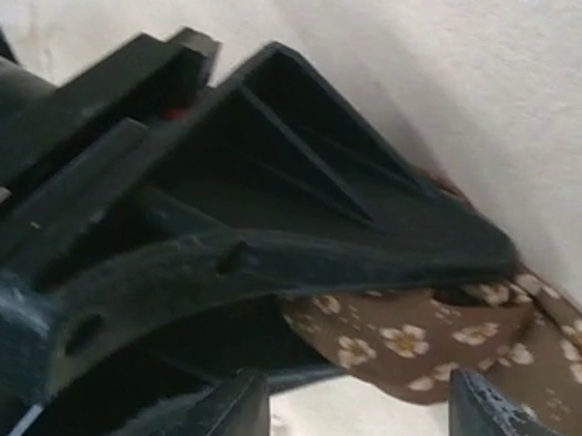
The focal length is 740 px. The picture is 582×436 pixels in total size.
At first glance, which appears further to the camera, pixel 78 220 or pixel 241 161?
pixel 241 161

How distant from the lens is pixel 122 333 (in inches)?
5.12

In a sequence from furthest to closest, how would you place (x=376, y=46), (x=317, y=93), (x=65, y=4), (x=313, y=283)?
1. (x=65, y=4)
2. (x=376, y=46)
3. (x=317, y=93)
4. (x=313, y=283)

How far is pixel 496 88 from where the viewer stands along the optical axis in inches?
7.14

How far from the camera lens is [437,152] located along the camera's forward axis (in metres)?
0.202

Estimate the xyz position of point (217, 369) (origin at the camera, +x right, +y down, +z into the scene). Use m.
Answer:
(-0.017, 0.036, 0.179)

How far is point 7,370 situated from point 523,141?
0.125 meters

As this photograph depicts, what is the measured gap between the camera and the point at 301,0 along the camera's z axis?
234mm

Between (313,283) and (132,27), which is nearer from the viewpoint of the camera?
(313,283)

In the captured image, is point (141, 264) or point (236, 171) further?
point (236, 171)

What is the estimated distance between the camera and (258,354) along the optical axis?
18.4 centimetres

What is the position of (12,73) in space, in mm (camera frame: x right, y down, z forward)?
(-60, -31, 164)

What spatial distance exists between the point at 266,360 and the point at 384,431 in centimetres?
8.6

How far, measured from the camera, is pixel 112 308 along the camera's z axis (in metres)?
0.122

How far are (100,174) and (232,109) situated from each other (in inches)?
1.64

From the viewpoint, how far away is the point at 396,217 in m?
0.176

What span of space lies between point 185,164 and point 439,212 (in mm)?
65

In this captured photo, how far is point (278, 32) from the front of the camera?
9.73 inches

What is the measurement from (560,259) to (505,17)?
0.061 m

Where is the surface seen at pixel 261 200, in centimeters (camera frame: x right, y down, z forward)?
(-0.6, -0.4, 16.4)

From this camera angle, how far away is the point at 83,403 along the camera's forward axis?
165 millimetres

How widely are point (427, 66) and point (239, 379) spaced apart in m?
0.106

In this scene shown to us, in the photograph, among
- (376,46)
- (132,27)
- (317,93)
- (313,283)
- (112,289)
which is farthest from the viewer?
(132,27)
